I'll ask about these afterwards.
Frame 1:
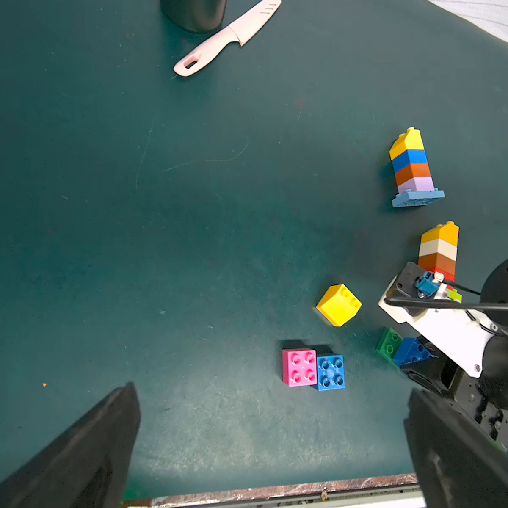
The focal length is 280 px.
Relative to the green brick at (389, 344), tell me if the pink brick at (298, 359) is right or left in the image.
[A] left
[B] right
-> A
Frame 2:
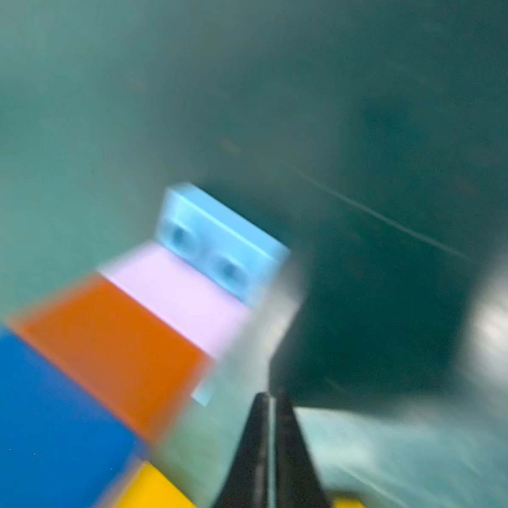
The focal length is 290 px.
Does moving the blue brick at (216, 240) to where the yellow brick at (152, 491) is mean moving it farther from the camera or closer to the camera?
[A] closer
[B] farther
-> B
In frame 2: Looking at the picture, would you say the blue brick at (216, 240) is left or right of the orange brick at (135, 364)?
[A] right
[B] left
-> A
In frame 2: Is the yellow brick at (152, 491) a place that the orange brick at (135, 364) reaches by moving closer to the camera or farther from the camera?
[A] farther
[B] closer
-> A
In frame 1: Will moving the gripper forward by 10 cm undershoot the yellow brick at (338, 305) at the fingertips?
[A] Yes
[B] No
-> A
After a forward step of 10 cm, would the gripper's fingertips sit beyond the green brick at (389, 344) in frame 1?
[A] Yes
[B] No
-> B
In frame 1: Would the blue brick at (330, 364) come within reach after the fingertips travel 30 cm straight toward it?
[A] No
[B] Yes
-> B
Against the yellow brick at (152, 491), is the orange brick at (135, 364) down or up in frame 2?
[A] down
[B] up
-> B
